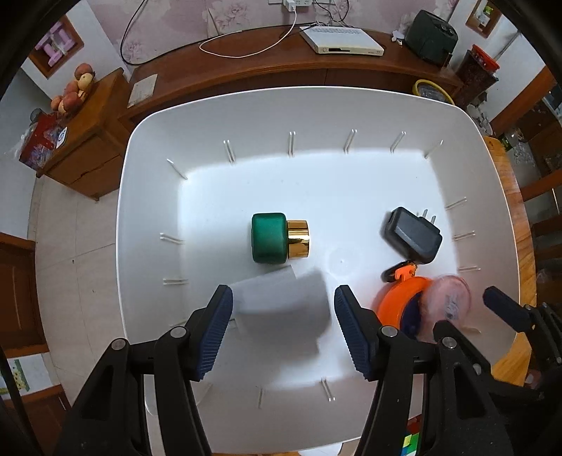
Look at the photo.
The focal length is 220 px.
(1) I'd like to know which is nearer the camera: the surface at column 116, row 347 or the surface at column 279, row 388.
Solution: Depth-wise, of the surface at column 116, row 347 and the surface at column 279, row 388, the nearer is the surface at column 116, row 347.
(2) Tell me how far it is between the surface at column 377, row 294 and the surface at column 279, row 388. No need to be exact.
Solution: The 3D distance between the surface at column 377, row 294 and the surface at column 279, row 388 comes to 125 millimeters.
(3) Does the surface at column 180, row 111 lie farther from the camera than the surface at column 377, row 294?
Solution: Nope.
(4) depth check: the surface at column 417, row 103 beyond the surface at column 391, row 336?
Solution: Yep.
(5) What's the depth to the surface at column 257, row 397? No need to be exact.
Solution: The picture puts the surface at column 257, row 397 at a depth of 147 millimeters.
